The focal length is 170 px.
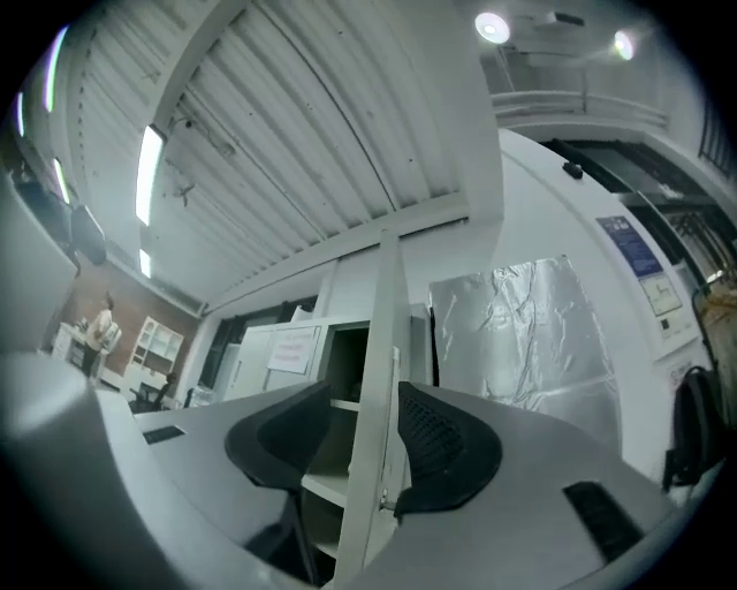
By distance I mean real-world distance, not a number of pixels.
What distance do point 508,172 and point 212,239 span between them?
319.3 cm

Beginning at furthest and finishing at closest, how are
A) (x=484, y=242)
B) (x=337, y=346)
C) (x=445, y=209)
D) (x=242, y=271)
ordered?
(x=242, y=271)
(x=445, y=209)
(x=484, y=242)
(x=337, y=346)

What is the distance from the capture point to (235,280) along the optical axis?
2499 millimetres

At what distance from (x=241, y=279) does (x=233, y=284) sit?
354 millimetres

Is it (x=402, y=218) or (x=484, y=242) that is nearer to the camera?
(x=484, y=242)

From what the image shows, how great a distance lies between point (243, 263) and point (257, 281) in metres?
0.32

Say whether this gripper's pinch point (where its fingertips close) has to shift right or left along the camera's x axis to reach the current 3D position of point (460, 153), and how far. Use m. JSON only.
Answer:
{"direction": "right", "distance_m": 0.492}

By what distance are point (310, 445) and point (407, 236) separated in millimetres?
1368

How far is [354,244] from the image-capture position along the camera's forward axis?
4.637ft

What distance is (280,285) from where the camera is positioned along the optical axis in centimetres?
191.1

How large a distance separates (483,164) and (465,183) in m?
0.15

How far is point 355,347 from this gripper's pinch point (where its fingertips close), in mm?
498

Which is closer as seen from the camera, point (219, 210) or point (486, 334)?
point (486, 334)

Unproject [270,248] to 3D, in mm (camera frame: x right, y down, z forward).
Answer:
(-1084, -548, 1807)

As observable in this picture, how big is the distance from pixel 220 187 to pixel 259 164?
530 mm

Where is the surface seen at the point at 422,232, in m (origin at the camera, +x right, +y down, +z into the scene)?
(0.424, -0.479, 1.224)

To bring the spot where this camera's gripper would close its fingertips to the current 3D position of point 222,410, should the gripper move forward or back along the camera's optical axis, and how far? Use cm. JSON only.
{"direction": "back", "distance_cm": 5.4}

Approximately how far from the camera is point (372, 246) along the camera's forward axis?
56.38 inches

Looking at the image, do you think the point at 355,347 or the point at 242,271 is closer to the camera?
the point at 355,347

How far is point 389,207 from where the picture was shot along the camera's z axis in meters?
1.30

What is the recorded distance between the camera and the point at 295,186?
1190mm

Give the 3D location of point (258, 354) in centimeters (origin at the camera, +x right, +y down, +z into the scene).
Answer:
(-45.4, 24.7, 65.6)

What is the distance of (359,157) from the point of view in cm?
98.2

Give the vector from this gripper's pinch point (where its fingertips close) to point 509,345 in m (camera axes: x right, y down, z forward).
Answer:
(0.334, 0.058, 0.215)

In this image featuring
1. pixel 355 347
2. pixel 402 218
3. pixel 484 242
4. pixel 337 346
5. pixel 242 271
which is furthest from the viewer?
pixel 242 271

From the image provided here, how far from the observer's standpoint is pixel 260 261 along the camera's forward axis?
201.9 cm

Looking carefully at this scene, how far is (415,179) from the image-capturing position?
1067 mm
